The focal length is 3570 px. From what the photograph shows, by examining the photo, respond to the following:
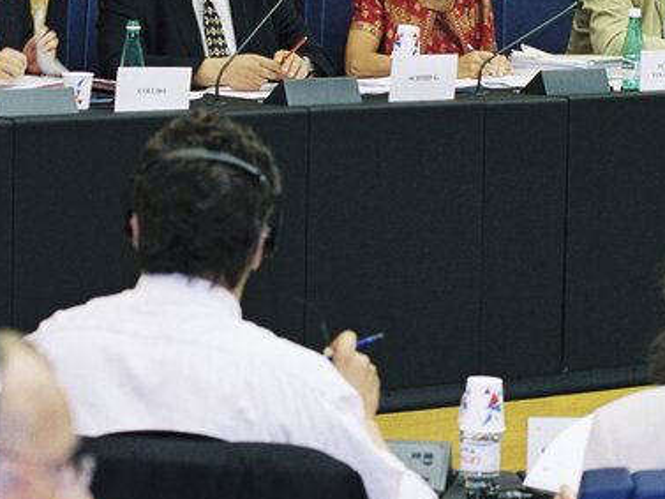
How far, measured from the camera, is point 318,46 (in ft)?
29.1

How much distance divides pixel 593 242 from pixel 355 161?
0.73m

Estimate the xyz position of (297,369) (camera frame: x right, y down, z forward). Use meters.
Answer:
(-0.03, 0.12, 3.45)

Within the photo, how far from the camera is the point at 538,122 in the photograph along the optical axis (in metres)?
7.61

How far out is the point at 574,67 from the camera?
798 centimetres

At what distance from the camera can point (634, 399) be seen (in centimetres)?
364

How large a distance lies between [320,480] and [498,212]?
443cm

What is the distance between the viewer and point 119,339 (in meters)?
3.53

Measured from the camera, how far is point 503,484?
4.33 metres

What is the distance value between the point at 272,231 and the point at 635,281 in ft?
13.4

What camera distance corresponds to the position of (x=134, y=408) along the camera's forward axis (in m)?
3.48

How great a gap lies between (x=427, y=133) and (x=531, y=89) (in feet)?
1.48

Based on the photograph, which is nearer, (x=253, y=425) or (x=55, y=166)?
(x=253, y=425)

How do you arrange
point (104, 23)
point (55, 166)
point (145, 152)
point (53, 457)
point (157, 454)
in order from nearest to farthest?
point (53, 457), point (157, 454), point (145, 152), point (55, 166), point (104, 23)

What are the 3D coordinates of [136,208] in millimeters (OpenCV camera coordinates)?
(-207, -43, 3773)

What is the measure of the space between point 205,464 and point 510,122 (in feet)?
14.4

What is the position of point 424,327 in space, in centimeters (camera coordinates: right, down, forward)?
(19, 16, 748)

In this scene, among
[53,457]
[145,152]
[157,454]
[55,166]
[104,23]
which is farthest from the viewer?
[104,23]

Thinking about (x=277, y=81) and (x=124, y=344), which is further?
(x=277, y=81)

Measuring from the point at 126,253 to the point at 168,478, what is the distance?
12.3 ft

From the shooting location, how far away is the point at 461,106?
293 inches

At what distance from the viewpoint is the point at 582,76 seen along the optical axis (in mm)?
7812
